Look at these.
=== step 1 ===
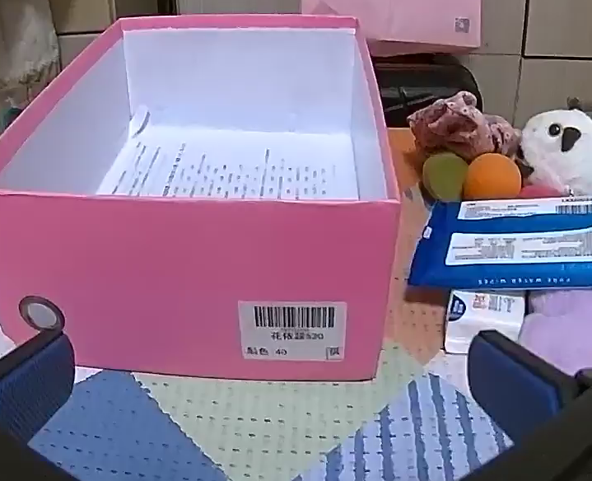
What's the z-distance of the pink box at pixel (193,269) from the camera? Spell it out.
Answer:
twenty-seven centimetres
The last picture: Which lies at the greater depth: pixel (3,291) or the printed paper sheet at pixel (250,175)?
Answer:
the printed paper sheet at pixel (250,175)
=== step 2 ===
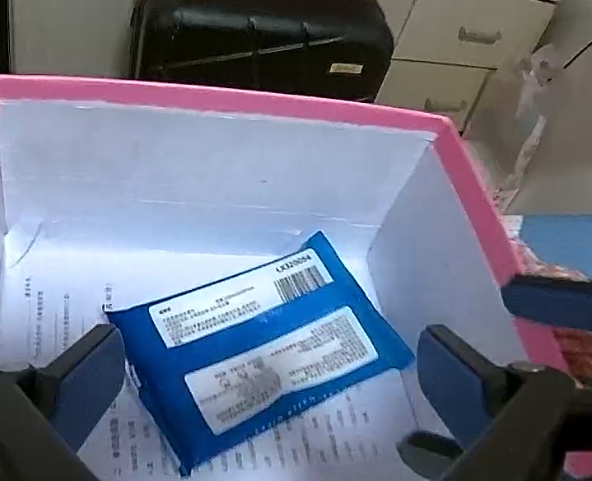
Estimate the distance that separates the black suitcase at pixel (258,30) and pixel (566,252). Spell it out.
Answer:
fifty centimetres
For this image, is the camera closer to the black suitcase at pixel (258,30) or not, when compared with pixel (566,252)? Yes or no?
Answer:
no
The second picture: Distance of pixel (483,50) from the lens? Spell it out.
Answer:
one hundred nineteen centimetres
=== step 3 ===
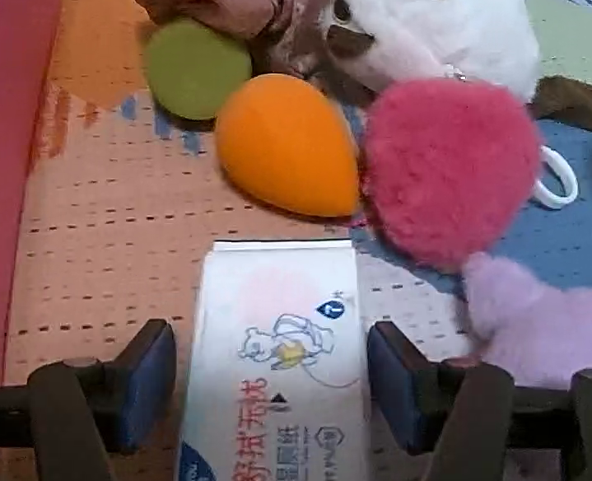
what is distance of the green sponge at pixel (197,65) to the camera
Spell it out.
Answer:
twenty-one centimetres
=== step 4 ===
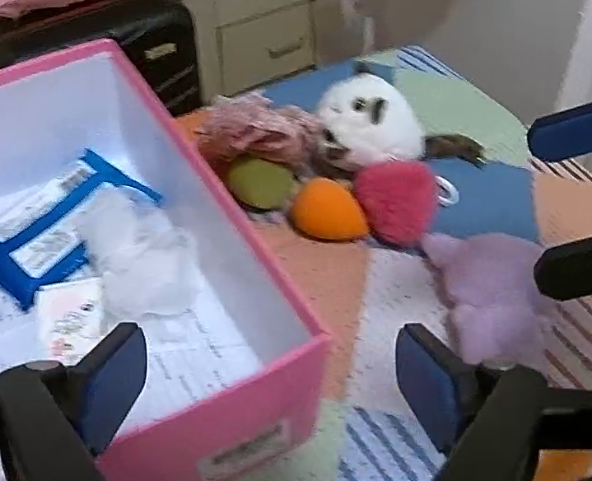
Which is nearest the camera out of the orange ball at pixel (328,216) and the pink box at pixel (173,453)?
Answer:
the pink box
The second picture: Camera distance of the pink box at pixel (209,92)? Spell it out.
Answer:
twenty-four centimetres
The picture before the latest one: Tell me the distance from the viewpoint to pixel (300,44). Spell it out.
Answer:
twenty-two centimetres
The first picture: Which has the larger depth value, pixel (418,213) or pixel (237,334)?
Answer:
pixel (418,213)
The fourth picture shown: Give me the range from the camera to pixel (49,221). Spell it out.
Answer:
forty-one centimetres
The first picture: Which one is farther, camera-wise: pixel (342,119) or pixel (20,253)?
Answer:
pixel (342,119)
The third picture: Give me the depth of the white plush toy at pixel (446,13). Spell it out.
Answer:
nineteen centimetres
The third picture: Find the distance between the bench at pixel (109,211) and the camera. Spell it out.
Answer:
twenty centimetres
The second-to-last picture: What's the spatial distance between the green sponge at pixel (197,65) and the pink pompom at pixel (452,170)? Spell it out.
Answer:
ten centimetres
